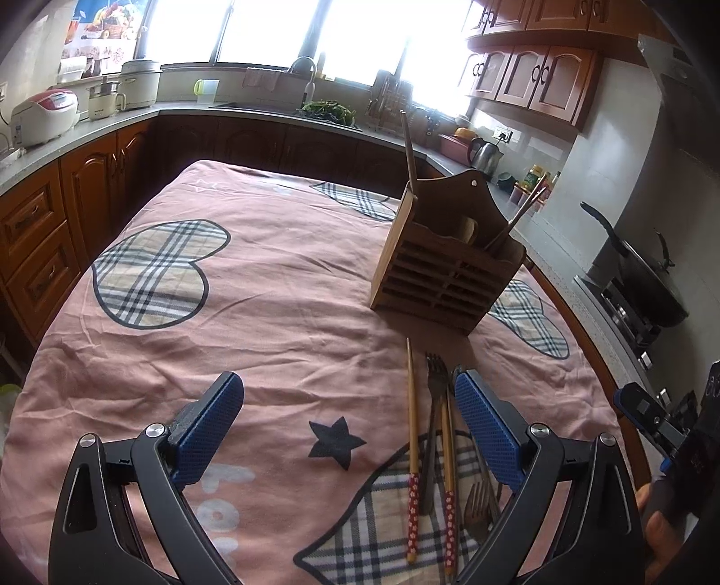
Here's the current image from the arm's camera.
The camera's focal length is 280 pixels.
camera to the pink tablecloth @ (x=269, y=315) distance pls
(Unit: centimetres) The camera is 26.9 centimetres from the pink tablecloth @ (x=269, y=315).
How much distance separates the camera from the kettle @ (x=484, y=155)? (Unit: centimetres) 128.6 centimetres, roughly.
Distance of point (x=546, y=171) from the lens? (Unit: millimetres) That's 1045 millimetres.
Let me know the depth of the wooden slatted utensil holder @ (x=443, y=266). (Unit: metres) About 0.281 metres from the camera.
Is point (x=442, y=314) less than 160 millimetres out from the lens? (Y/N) N.
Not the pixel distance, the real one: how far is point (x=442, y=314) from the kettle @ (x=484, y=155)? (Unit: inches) ~56.0 inches
